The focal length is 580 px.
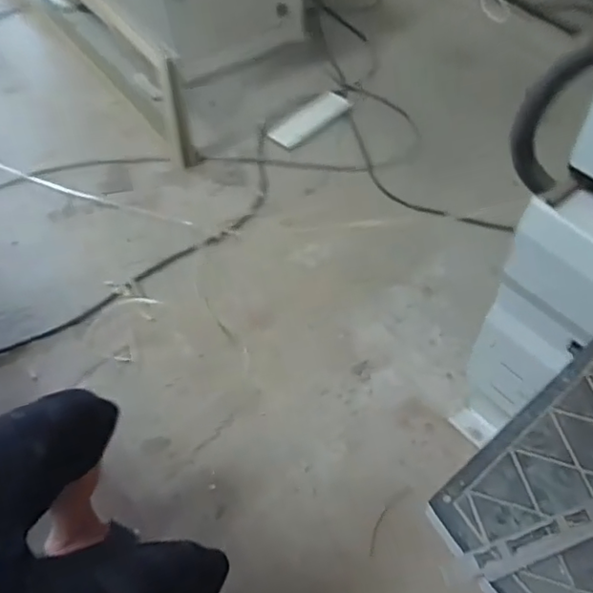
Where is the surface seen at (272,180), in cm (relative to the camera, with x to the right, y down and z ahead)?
(-8.1, -44.7, 239.2)

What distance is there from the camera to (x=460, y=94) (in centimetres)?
251.1

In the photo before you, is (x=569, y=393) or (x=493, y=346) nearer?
(x=569, y=393)

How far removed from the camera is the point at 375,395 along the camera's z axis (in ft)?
5.784

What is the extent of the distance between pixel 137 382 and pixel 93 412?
2.480 ft

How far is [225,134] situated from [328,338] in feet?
3.839

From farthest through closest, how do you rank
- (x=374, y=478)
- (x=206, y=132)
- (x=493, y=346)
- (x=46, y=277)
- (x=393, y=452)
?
(x=206, y=132) → (x=46, y=277) → (x=393, y=452) → (x=374, y=478) → (x=493, y=346)

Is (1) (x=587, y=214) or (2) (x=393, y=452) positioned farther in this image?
(2) (x=393, y=452)

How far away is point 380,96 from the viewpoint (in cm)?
269.4

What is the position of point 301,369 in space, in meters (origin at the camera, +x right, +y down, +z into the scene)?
(0.020, 0.231, 1.816)

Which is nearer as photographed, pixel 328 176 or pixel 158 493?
pixel 158 493

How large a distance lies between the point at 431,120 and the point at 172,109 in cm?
104.3

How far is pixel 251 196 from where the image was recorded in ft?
7.397

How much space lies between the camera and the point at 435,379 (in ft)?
5.812

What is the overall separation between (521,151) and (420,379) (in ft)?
2.546

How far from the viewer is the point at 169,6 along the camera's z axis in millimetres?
2530

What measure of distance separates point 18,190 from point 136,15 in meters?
0.798

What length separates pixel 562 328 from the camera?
45.92 inches

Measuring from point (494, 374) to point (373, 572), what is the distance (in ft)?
1.970

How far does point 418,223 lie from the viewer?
209.9 centimetres

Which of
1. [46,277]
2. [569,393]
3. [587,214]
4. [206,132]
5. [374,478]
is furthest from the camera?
[206,132]

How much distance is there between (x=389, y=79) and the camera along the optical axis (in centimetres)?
269.5

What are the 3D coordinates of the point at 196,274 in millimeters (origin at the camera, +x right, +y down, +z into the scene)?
(-323, -64, 2014)
